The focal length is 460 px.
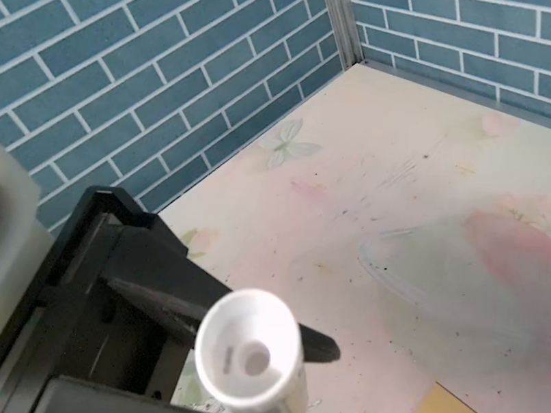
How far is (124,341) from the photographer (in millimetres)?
177

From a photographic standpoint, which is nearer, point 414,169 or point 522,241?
point 522,241

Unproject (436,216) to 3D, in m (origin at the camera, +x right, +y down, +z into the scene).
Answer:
(0.197, 0.012, 0.538)

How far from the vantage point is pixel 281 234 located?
60.8cm

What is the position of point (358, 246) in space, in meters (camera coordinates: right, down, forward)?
(0.103, 0.045, 0.549)

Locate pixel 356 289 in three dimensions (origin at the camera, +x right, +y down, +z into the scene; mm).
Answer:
(93, 86, 511)

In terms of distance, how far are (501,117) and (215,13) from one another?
0.452m

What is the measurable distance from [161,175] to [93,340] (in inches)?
24.97

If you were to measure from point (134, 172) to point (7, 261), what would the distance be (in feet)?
2.137

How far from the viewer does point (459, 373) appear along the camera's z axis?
411 mm

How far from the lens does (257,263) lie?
0.589 m

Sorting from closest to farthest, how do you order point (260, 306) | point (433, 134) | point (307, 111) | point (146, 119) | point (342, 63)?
point (260, 306) < point (433, 134) < point (146, 119) < point (307, 111) < point (342, 63)

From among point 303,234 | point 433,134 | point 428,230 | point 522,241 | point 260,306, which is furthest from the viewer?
point 433,134

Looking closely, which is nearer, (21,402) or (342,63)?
(21,402)

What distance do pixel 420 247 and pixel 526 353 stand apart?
154 mm

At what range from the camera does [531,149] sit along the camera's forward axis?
1.805 ft

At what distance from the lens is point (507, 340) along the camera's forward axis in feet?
1.357

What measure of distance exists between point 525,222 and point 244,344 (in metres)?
0.467

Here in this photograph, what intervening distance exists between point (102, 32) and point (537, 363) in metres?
0.632

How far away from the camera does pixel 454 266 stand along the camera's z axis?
48.5cm

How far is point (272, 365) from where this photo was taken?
12.1 cm

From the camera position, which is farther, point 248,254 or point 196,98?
point 196,98

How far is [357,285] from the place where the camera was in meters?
0.514
